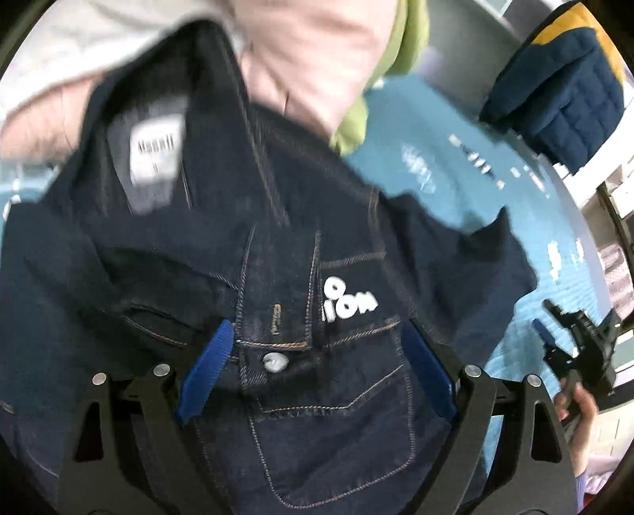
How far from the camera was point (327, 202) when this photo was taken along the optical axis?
0.633ft

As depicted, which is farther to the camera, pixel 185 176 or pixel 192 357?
pixel 185 176

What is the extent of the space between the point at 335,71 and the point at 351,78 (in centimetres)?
1.8

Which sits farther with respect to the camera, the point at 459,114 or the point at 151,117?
the point at 459,114

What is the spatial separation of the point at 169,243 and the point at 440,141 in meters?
0.49

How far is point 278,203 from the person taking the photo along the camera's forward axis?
0.555ft

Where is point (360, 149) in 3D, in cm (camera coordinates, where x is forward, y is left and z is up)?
(29.5, -5.7, 14.0)

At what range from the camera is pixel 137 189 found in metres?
0.14

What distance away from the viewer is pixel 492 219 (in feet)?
1.08

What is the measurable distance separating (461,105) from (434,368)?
0.96 metres

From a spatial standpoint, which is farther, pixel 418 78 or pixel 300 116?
pixel 418 78

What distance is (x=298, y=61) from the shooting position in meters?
0.14

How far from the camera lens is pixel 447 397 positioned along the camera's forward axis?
2.41 inches

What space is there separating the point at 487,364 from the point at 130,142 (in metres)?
0.40

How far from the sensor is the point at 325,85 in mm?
158

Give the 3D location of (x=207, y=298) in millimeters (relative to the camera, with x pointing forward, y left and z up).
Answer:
(136, 67, -26)

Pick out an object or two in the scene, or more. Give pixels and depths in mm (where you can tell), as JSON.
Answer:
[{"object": "denim jacket", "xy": [300, 285], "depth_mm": 162}, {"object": "shiny metal button", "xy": [275, 362]}]

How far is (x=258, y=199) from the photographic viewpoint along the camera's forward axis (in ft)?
0.53
